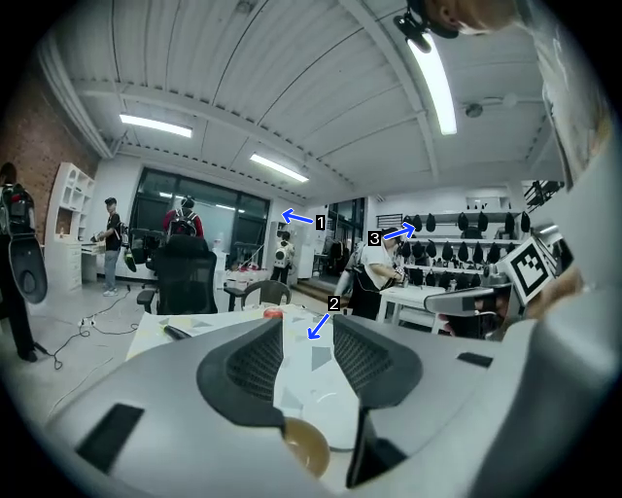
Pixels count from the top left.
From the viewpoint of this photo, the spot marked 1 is 4.46 m away.
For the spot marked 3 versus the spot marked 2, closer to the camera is the spot marked 2.
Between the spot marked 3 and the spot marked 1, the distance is 3.48 m.
